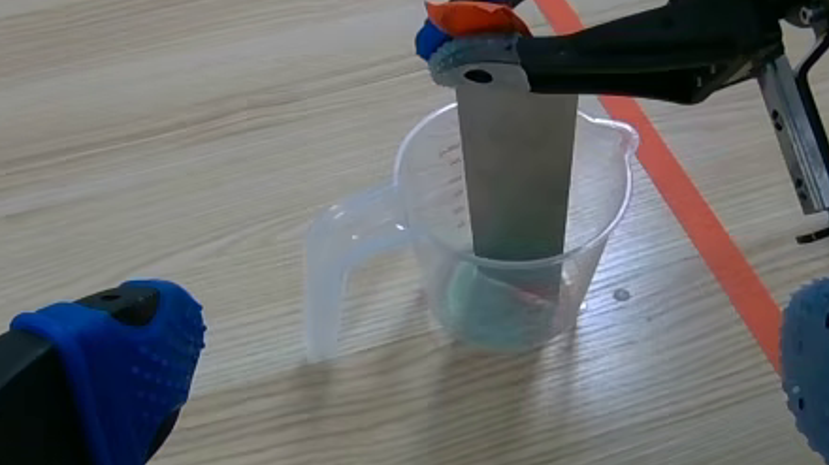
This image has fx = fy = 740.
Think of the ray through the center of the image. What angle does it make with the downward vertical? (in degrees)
38 degrees

